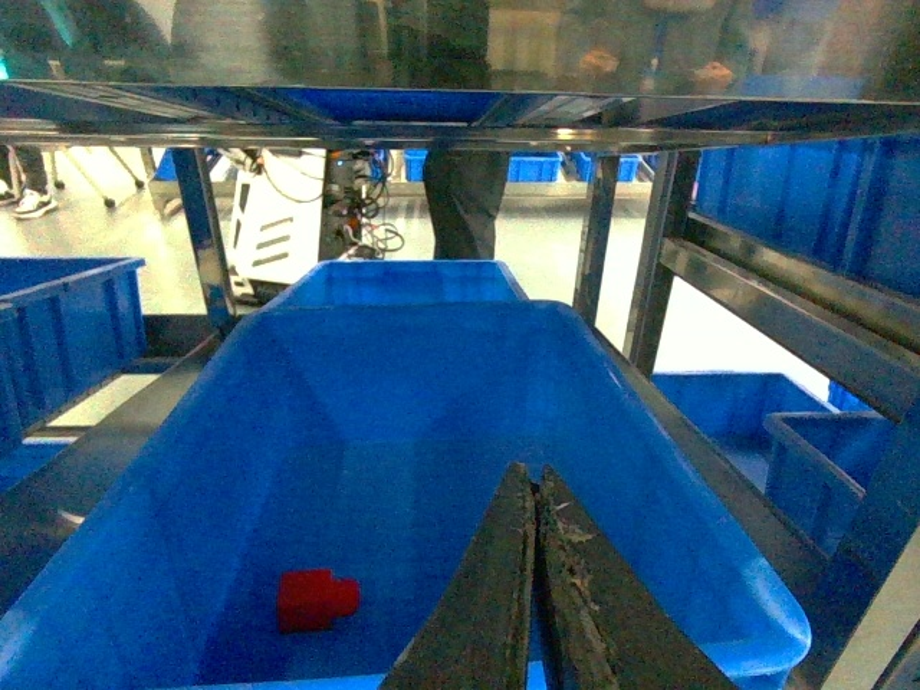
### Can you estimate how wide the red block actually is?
5.8 cm

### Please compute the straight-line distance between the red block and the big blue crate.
25.3 cm

